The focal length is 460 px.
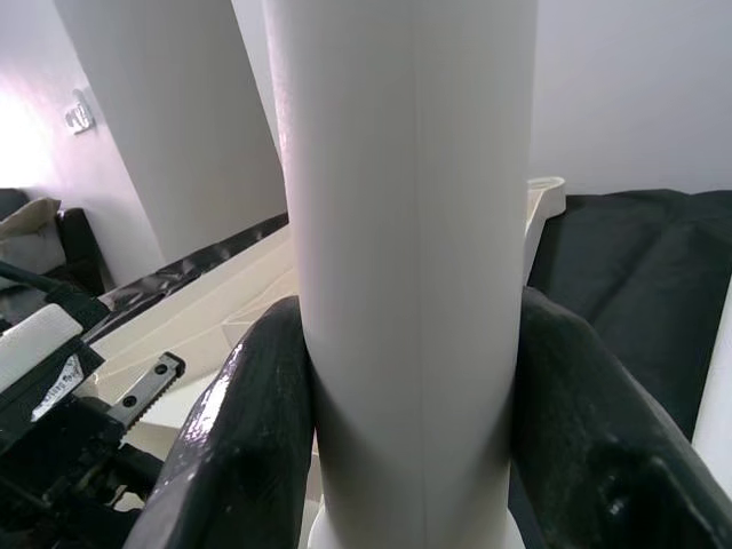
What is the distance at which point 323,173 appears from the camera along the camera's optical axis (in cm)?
6.2

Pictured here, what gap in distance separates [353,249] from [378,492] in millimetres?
39

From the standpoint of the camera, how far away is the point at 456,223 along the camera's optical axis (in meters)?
0.060

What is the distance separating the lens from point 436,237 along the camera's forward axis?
2.37 inches

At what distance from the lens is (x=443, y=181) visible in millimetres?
59

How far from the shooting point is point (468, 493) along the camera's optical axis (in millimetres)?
73

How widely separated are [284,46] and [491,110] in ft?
0.094

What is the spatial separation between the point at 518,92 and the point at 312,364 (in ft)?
0.162

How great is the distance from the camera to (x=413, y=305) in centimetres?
6.2

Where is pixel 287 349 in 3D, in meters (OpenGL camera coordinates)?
(-0.012, -0.012, -0.070)

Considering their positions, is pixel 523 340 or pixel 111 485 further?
pixel 111 485

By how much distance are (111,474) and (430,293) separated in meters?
0.188

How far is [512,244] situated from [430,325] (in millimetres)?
17

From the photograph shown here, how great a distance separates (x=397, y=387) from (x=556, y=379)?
0.022 m

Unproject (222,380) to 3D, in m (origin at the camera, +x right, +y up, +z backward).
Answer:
(-0.020, -0.016, -0.065)

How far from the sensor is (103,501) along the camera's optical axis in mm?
185

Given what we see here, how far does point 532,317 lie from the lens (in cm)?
7.1

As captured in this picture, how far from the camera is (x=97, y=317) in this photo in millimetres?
166

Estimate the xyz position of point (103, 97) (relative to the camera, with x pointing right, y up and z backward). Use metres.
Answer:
(-0.587, 0.382, -1.022)

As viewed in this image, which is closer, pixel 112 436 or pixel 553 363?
pixel 553 363

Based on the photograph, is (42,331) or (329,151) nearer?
(329,151)
